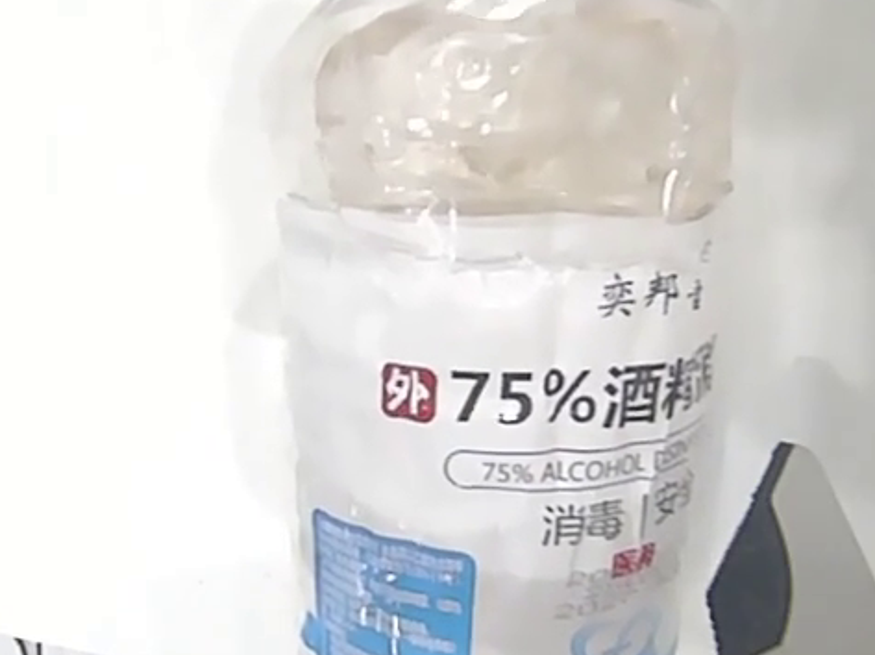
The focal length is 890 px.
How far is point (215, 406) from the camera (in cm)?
19.6
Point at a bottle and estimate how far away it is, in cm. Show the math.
Location: (513, 167)
Edges: (281, 256), (714, 276)
Apparent span = sqrt((714 - 281)^2 + (276 - 256)^2) = 433 px
Physical span: about 5.2 cm
Depth = focal length * physical span / apparent span = 890 * 5.2 / 433 = 10.7 cm
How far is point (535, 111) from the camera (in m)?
0.097
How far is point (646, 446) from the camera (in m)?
0.108
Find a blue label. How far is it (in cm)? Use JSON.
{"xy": [391, 635], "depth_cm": 11.7}
